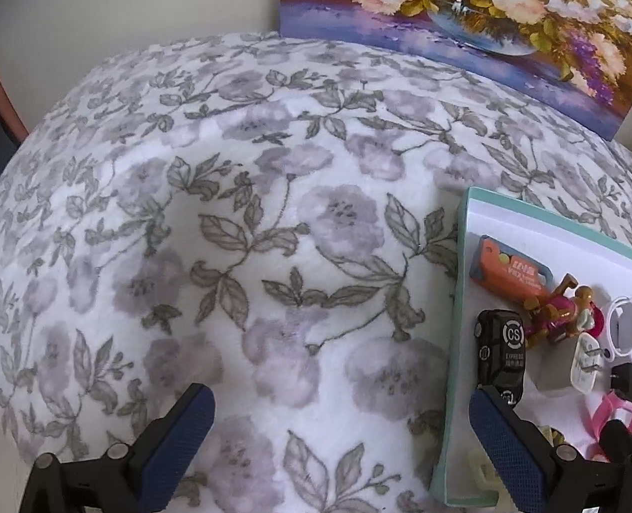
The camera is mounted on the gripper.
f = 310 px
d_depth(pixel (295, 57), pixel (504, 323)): 208 mm
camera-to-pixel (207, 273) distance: 225 mm
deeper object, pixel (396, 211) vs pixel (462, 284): Pixel (396, 211)
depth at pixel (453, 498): 138 mm
